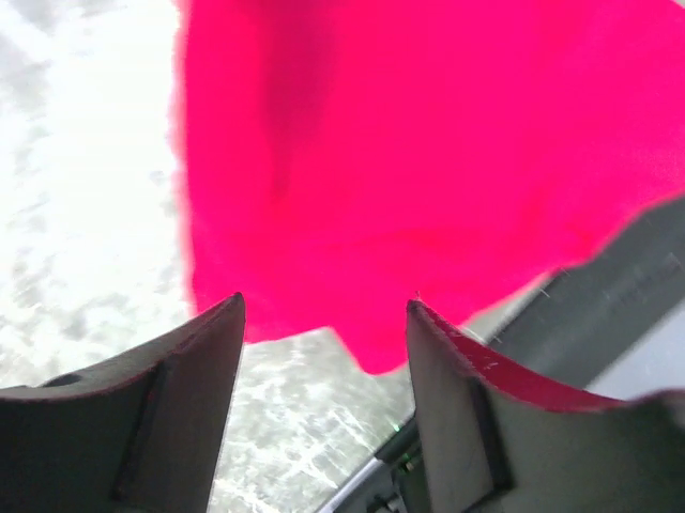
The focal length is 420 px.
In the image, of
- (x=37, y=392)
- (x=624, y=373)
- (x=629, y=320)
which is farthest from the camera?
(x=624, y=373)

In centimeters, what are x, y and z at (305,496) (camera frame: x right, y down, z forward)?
(-3.1, 20.7, 36.1)

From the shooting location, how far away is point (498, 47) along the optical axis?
205 mm

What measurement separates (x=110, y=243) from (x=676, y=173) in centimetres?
33.4

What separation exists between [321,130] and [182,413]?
150 millimetres

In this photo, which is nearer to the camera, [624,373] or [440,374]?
[440,374]

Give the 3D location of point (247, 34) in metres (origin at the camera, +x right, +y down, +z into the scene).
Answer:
(-0.040, -0.096, 0.177)

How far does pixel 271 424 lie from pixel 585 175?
27.0cm

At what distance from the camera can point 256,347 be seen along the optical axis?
0.882 ft

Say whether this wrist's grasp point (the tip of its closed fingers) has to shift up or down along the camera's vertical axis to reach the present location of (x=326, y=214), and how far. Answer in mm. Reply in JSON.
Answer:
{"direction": "up", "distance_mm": 42}

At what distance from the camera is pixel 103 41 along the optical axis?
0.565 feet

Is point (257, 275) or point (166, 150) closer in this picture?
point (166, 150)

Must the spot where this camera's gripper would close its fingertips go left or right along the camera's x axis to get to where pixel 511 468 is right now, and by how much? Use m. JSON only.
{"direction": "right", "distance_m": 0.030}

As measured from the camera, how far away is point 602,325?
0.320 meters

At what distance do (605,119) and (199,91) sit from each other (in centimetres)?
21.9

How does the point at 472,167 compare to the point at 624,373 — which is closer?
the point at 472,167

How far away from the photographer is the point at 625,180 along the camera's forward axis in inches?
10.11

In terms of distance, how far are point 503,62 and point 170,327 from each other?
0.234 meters

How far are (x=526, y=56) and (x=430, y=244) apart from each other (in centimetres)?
11.0

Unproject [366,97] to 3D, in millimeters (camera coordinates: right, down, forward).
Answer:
(12, -78, 202)

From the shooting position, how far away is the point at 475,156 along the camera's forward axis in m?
0.229

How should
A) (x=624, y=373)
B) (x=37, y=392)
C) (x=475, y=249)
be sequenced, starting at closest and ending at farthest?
(x=37, y=392) < (x=475, y=249) < (x=624, y=373)

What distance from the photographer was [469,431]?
2.90 inches

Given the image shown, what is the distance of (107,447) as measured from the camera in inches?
2.48

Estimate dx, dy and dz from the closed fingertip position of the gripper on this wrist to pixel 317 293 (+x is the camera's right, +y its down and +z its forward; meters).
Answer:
(-0.008, 0.002, 0.098)

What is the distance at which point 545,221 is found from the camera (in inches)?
10.32

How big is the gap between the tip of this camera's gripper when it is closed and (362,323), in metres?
0.118
